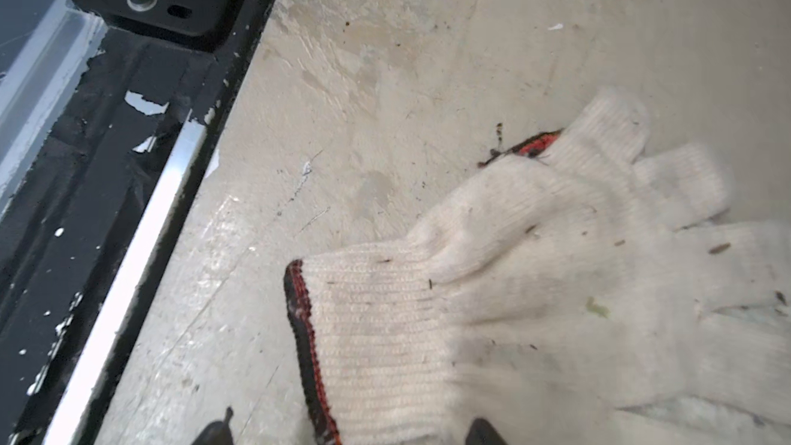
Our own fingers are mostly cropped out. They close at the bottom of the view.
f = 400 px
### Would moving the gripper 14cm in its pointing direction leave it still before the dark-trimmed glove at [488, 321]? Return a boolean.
false

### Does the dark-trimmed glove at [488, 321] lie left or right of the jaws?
right

